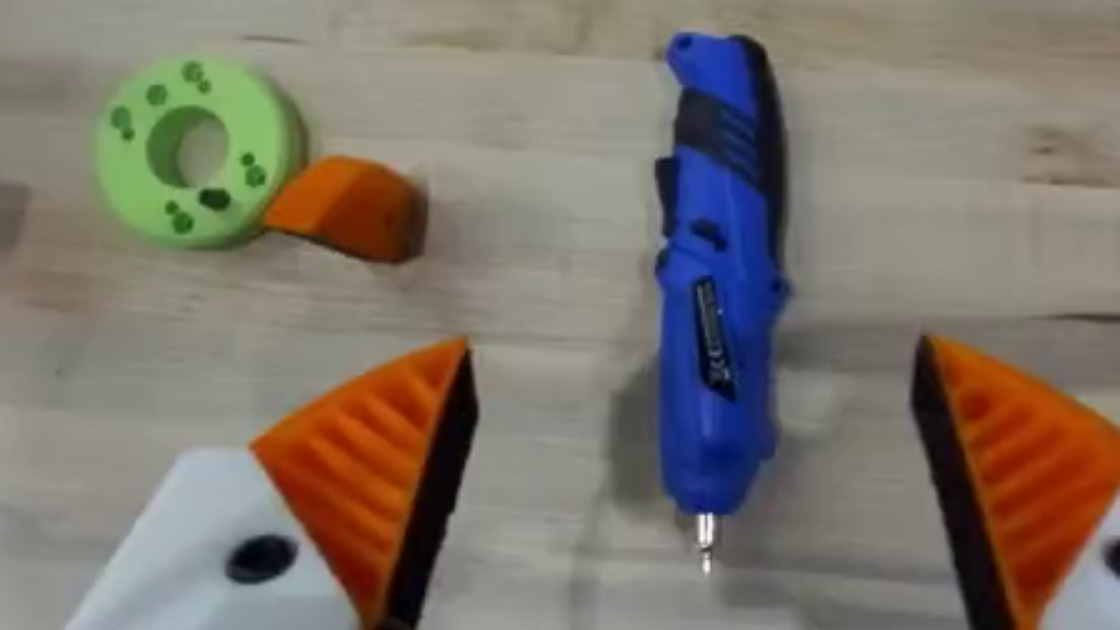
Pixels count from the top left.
Teleop here, how wide is the blue screwdriver so I can set the jaws (metres)?
Answer: 0.050 m
Okay, and how long is the blue screwdriver (metres)?
Answer: 0.199 m
